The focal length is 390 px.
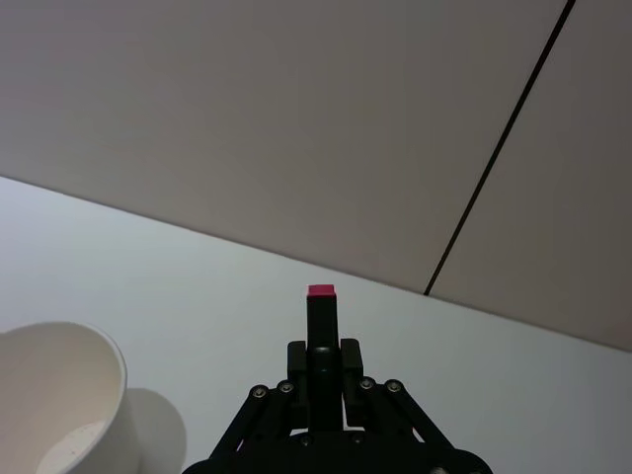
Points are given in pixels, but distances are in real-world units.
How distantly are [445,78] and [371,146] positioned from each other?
0.075 m

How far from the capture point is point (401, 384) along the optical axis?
0.142m

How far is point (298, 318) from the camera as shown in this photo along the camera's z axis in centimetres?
36.9

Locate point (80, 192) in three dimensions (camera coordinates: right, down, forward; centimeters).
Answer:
(-26.9, -5.3, 44.7)

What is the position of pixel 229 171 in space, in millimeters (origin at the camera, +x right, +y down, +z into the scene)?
(-80, -63, 372)

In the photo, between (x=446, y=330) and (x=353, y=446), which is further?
(x=446, y=330)

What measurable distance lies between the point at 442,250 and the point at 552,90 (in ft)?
0.523

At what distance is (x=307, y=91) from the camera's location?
29.8 centimetres

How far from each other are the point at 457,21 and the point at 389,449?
0.246 metres

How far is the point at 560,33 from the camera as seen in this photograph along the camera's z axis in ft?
0.758

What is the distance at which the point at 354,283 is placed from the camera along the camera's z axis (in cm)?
40.7

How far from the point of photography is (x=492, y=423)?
0.318 m

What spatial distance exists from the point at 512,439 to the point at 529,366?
0.077m

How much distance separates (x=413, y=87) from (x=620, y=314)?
0.938ft

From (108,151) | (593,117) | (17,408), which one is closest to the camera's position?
(17,408)

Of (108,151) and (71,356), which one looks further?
(108,151)

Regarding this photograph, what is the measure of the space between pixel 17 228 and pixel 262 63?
0.319m

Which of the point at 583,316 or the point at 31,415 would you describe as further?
the point at 583,316

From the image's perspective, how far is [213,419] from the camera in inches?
11.58

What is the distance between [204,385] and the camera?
1.024 feet

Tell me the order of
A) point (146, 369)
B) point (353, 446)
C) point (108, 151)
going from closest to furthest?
1. point (353, 446)
2. point (146, 369)
3. point (108, 151)

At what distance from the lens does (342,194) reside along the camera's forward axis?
0.354 meters

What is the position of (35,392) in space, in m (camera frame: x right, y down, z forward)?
(-0.162, 0.090, 0.224)
